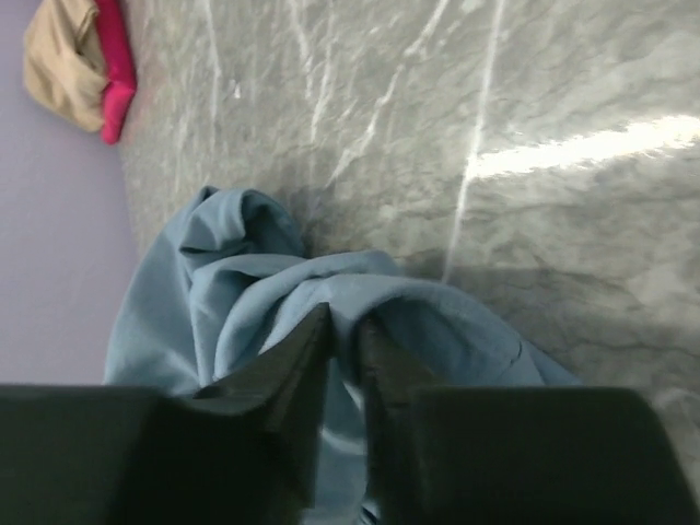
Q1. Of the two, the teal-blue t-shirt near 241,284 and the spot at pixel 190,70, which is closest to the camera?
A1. the teal-blue t-shirt near 241,284

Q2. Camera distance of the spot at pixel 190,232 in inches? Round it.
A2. about 9 inches

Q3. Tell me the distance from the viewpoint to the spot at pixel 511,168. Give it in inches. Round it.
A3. about 6 inches

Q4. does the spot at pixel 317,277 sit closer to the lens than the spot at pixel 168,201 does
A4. yep

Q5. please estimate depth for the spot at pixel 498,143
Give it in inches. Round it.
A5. about 6 inches

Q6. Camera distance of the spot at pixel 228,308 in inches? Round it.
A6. about 8 inches

